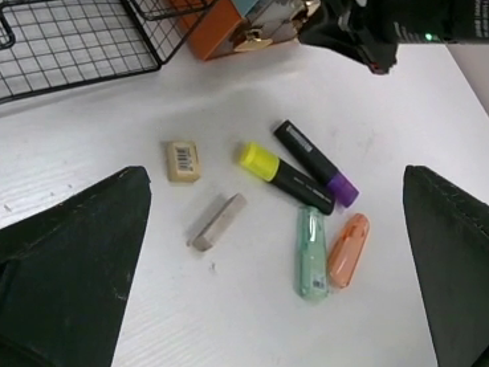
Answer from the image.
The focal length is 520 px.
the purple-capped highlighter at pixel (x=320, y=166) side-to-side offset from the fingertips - 34 mm to the right
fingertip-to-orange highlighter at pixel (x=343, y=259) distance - 352 mm
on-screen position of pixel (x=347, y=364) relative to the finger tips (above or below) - below
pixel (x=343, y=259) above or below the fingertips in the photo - below
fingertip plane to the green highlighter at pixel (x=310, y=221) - 148 mm
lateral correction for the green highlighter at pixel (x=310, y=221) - 23 mm to the right
